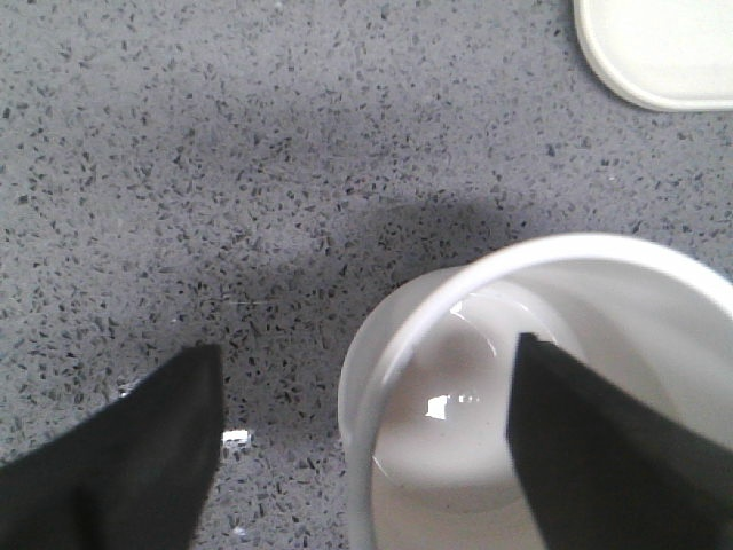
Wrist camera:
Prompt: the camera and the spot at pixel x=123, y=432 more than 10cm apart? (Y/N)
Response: N.

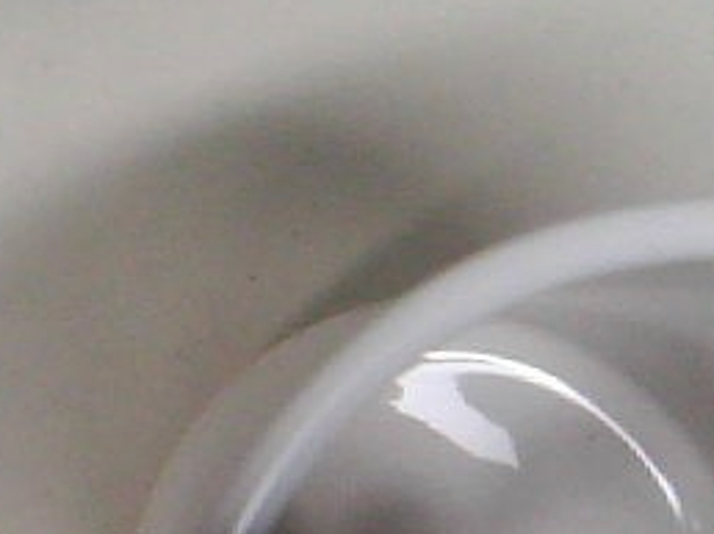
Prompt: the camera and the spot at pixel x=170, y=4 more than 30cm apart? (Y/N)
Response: N.

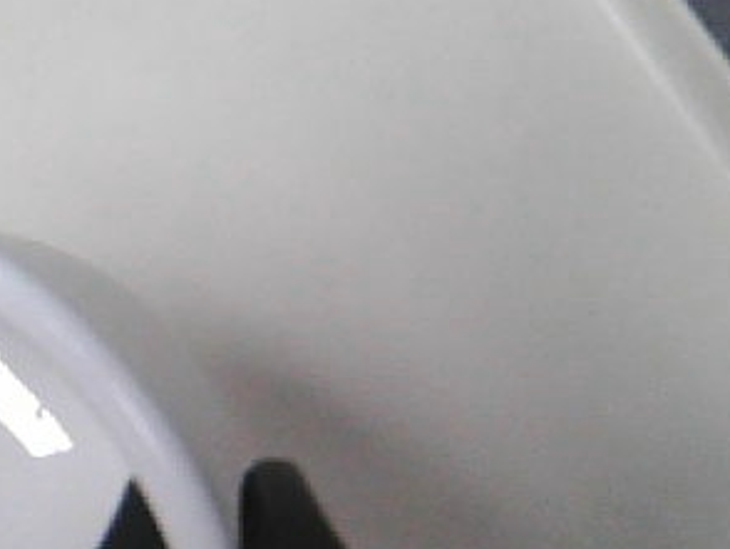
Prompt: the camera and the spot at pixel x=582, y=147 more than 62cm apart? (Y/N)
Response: N.

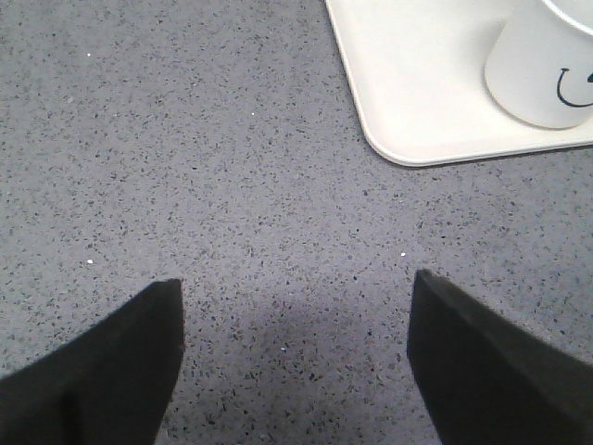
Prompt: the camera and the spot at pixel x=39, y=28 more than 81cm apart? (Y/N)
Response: N.

